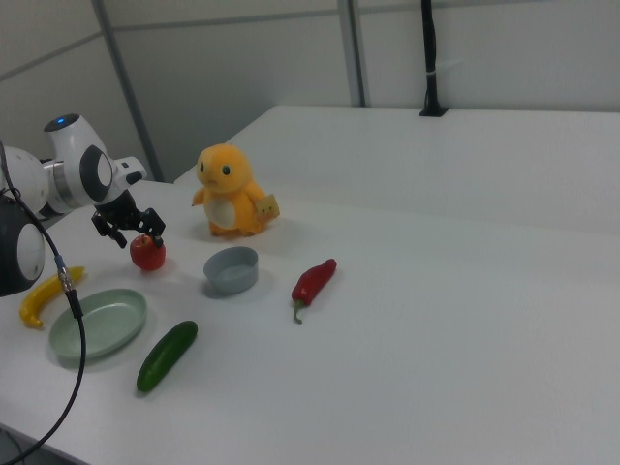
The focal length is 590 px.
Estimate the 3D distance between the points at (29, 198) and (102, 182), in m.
0.26
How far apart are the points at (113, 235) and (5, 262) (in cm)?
65.1
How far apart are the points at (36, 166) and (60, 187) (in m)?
0.22
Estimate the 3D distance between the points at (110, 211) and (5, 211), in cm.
51.8
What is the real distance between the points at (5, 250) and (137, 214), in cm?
59.3
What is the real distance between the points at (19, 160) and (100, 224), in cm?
49.3
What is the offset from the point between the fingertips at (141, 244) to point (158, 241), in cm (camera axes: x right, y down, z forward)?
4.5, -0.7, -3.1
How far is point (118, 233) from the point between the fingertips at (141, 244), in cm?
5.6
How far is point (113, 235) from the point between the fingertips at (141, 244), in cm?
6.4
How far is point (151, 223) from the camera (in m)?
1.25
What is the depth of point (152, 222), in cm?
124.8
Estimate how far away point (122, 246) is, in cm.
133.5
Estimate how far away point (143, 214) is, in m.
1.24
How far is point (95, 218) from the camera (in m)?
1.27
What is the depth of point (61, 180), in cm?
103.3
